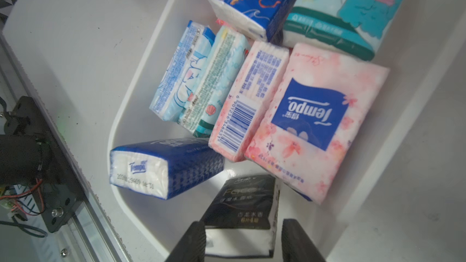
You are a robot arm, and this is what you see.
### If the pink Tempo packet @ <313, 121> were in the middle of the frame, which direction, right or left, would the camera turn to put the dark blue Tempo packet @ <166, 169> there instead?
left

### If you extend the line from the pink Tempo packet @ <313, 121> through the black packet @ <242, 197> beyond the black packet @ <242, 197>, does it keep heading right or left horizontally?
left

